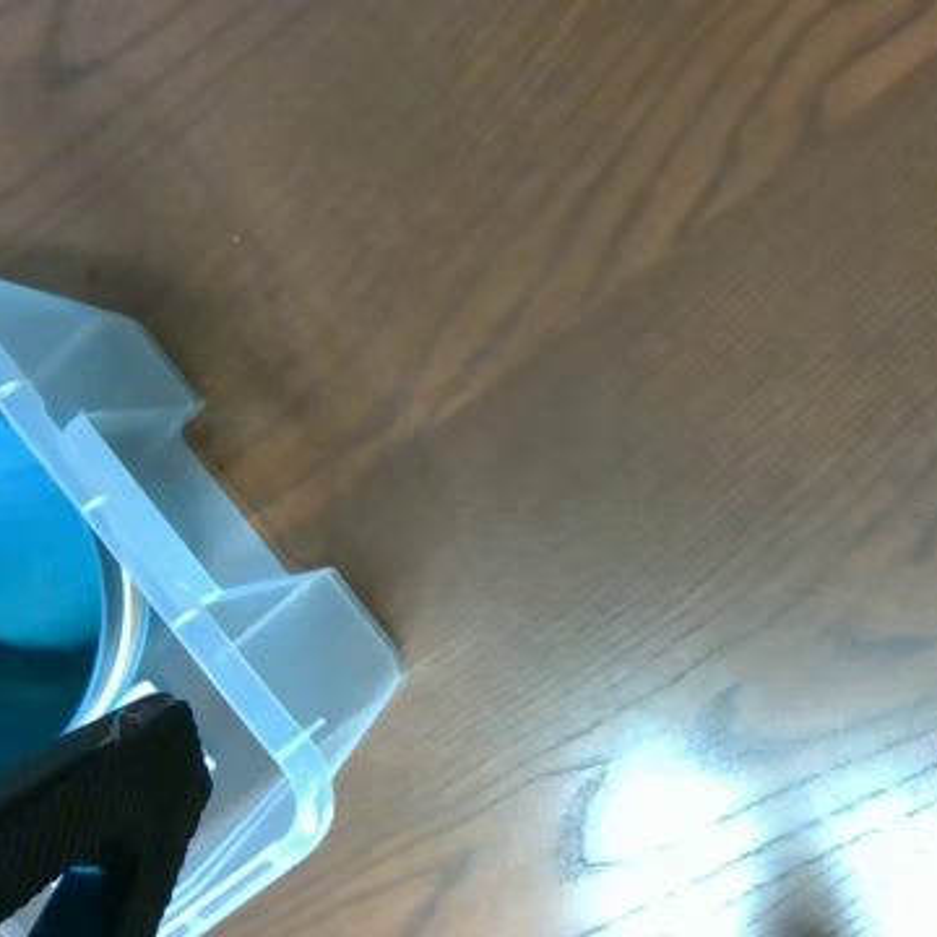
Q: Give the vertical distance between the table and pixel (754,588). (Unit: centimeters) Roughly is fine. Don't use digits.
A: Zero centimetres.
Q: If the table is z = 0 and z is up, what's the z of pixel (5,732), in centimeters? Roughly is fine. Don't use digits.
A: Five centimetres.
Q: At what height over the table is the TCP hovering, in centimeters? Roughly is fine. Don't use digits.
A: Thirty centimetres.
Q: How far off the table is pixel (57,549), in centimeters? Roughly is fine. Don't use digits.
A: Three centimetres.
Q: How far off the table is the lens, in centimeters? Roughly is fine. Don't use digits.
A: Thirty-nine centimetres.
